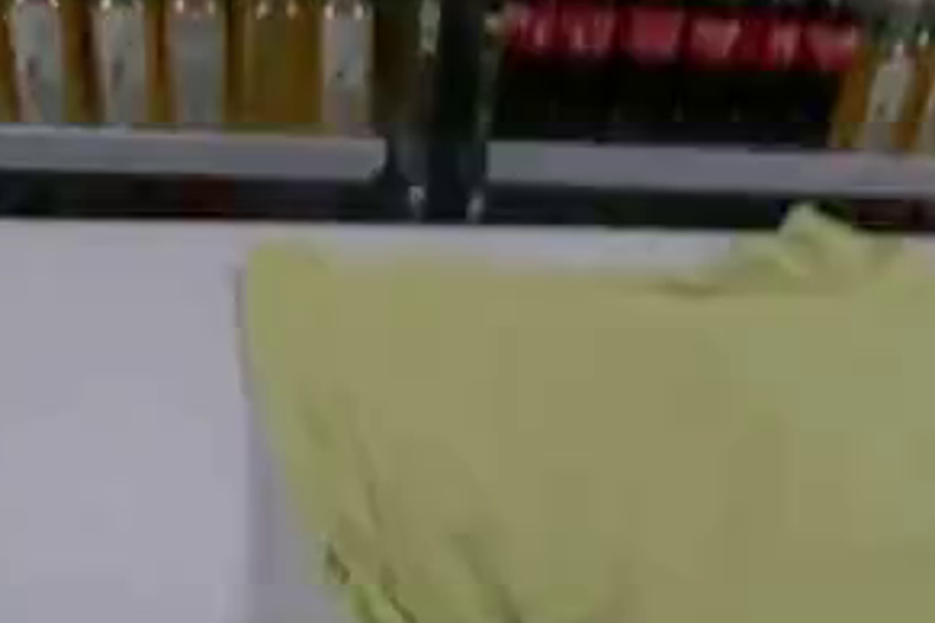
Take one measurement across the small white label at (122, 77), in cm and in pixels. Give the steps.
Actual size ≈ 10.6 cm
Edges: (119, 7), (124, 122)
Size in the image = sqrt((124 - 119)^2 + (122 - 7)^2) = 115 px
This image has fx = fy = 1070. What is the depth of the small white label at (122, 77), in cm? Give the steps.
Depth = focal length * actual size / size in the image = 1070 * 10.6 / 115 = 98.6 cm
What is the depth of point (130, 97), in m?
1.044
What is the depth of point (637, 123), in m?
1.182
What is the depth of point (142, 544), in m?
0.326
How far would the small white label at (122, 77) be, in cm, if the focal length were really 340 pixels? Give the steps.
Depth = focal length * actual size / size in the image = 340 * 10.6 / 115 = 31.3 cm
